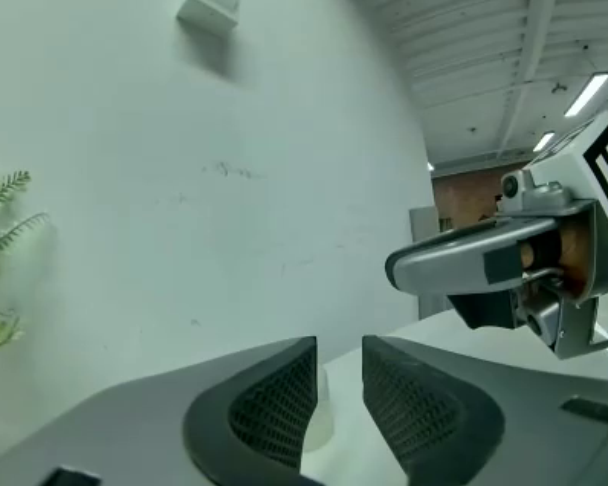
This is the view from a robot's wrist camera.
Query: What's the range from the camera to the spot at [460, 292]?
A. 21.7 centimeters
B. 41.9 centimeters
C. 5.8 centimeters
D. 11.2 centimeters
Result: D. 11.2 centimeters
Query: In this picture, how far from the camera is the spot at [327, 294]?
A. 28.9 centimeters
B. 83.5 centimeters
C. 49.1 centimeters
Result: C. 49.1 centimeters
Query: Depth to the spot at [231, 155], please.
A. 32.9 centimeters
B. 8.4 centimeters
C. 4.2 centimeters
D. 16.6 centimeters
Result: A. 32.9 centimeters
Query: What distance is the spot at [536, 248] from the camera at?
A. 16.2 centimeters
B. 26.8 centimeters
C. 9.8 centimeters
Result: C. 9.8 centimeters
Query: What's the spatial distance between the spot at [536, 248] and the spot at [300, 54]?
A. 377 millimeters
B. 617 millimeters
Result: B. 617 millimeters
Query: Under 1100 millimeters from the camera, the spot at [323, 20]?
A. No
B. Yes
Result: B. Yes
